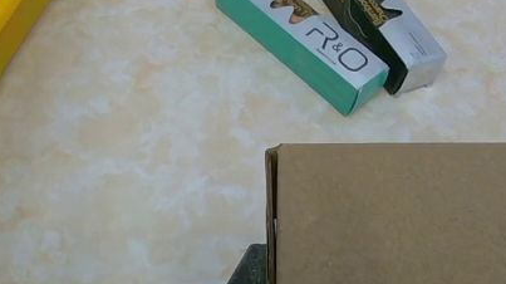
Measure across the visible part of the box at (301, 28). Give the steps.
Physical size ≈ 5.5 cm
Opposite edges: (277, 57), (316, 12)
Size in the image = √((316 - 277)² + (57 - 12)²) = 60 px
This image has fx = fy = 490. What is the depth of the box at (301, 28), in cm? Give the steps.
Distance = focal length · physical size / size in the image = 490 · 5.5 / 60 = 44.9 cm
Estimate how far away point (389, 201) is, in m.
0.10
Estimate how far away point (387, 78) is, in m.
0.48
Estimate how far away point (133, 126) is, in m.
0.43
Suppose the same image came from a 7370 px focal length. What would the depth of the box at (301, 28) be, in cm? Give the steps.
Distance = focal length · physical size / size in the image = 7370 · 5.5 / 60 = 675.6 cm
